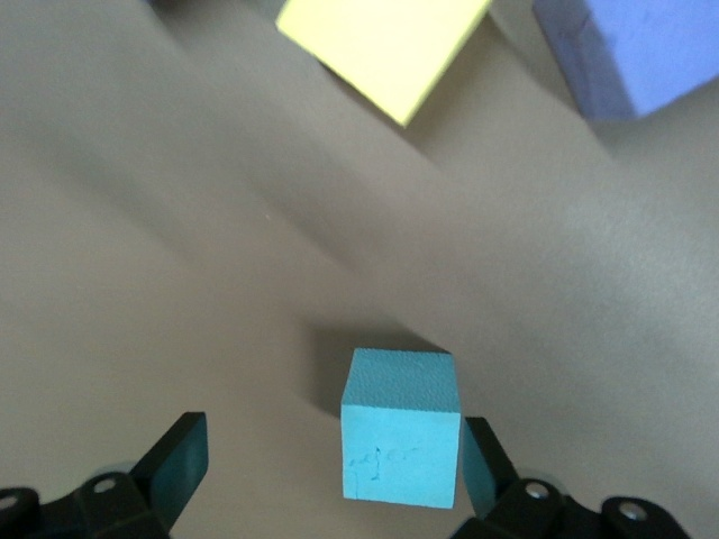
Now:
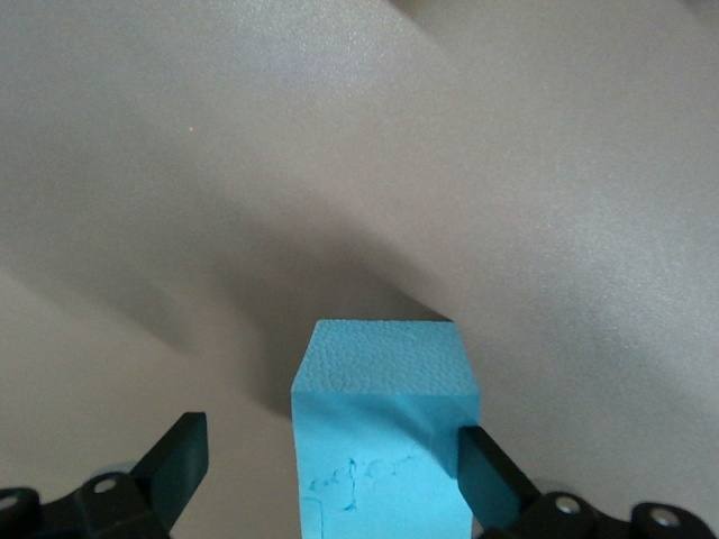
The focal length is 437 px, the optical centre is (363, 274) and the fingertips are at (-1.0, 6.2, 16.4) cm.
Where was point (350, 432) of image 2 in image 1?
[377, 431]
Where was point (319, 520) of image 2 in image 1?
[355, 485]
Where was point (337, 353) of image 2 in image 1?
[369, 377]
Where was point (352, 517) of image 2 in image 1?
[377, 484]
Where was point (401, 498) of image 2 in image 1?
[409, 473]
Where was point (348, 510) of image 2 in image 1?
[374, 480]
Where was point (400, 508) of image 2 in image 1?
[409, 480]
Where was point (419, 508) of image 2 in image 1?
[421, 480]
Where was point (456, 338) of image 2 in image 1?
[451, 368]
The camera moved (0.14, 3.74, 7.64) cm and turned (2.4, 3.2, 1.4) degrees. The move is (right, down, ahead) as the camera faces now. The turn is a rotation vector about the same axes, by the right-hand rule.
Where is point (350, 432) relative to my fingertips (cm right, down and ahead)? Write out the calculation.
Same point in image 1: (377, 431)
Lens distortion: small
Corrected for the turn = (377, 431) rotated by (-2.4, -3.2, -1.4) degrees = (357, 452)
Parallax in y = 452 - 432 = 20 px
Pixels from centre = 452 - 274 = 178 px
Depth = (focal length * move down - pixels from centre * move ahead) / parallax = (437 * 3.74 - 178 * 7.64) / 20 = (1634.38 - 1359.92) / 20 = 274.46 / 20 = 13.7 cm
Right of the camera = (x - centre x) * depth / focal length = (350 - 363) * 13.7 / 437 = -0.4 cm
Down from the camera = (y - centre y) * depth / focal length = (432 - 274) * 13.7 / 437 = 5.0 cm
Offset = (right, down, depth) - fingertips = (-0.4, 5.0, 13.7) - (-1.0, 6.2, 16.4) = (0.6, -1.2, -2.7) cm
If I closed now, would that point be between the fingertips? maybe
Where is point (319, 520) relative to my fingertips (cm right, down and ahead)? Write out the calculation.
Same point in image 1: (355, 485)
Lens distortion: small
Corrected for the turn = (355, 485) rotated by (-2.4, -3.2, -1.4) degrees = (336, 509)
Parallax in x = 336 - 319 = 17 px
Pixels from centre = 336 - 363 = -27 px
Depth = (focal length * move right - pixels from centre * move ahead) / parallax = (437 * 0.14 - (-27) * 7.64) / 17 = (61.18 - (-206.28)) / 17 = 267.46 / 17 = 15.7 cm
Right of the camera = (x - centre x) * depth / focal length = (319 - 363) * 15.7 / 437 = -1.6 cm
Down from the camera = (y - centre y) * depth / focal length = (520 - 274) * 15.7 / 437 = 8.8 cm
Offset = (right, down, depth) - fingertips = (-1.6, 8.8, 15.7) - (-1.0, 6.2, 16.4) = (-0.6, 2.6, -0.7) cm
If I closed now, would that point be between the fingertips? no
